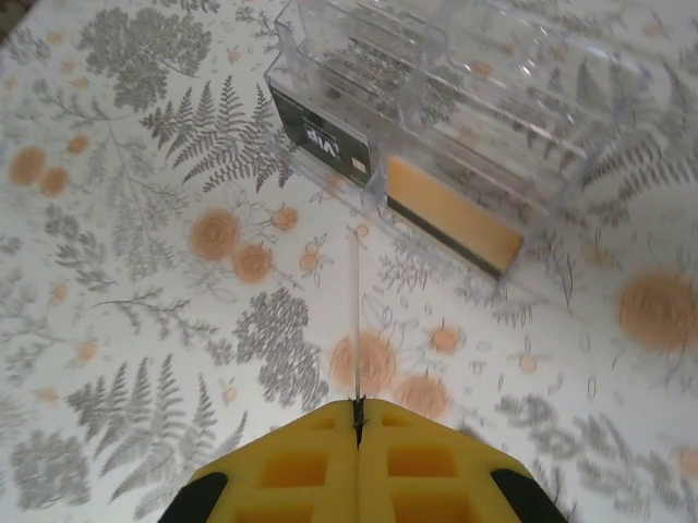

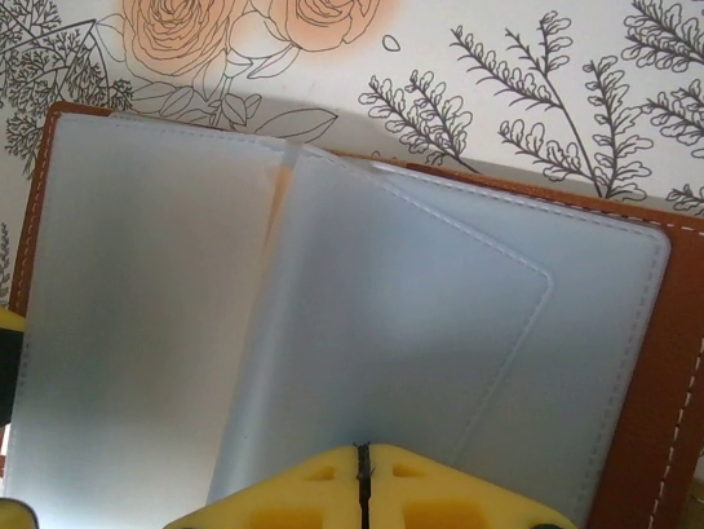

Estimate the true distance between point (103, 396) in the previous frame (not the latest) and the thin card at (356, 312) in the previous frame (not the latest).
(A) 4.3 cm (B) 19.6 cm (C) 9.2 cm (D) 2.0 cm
(B) 19.6 cm
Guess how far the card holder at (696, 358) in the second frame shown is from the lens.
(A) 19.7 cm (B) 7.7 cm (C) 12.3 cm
(B) 7.7 cm
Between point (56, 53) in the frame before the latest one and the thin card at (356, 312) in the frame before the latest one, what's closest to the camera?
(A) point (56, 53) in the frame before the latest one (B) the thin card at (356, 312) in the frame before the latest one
(B) the thin card at (356, 312) in the frame before the latest one
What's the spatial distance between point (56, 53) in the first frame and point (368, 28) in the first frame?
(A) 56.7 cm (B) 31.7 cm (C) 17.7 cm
(B) 31.7 cm
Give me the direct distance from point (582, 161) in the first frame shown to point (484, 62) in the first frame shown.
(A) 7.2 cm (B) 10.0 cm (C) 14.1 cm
(B) 10.0 cm
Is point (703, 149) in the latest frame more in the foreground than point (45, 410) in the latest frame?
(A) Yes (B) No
(A) Yes
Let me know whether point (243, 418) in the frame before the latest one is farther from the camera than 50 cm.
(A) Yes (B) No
(B) No
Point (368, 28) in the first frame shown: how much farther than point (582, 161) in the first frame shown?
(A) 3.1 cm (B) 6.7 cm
(B) 6.7 cm
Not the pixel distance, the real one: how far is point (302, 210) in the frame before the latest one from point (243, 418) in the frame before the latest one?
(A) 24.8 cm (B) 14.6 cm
(B) 14.6 cm
